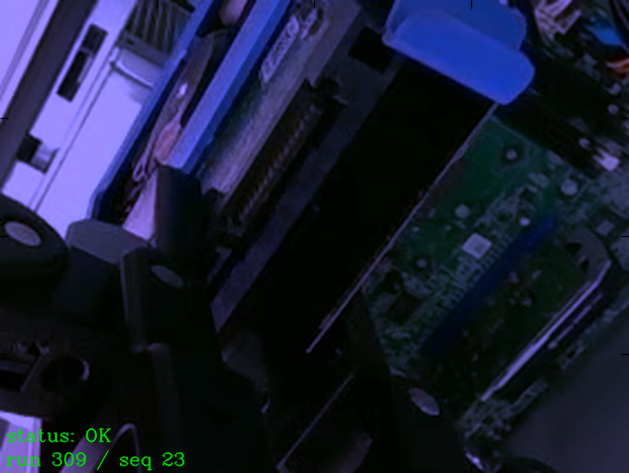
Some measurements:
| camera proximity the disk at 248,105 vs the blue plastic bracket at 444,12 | blue plastic bracket |
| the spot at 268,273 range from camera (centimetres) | 13.4 |
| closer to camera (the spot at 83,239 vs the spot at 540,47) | spot at 83,239 |
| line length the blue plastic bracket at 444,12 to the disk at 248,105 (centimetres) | 4.1 |
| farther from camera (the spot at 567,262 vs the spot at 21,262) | spot at 567,262 |
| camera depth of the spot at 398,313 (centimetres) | 52.2 |
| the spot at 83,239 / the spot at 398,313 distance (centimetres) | 40.9 |
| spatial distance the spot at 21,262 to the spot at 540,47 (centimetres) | 38.7 |
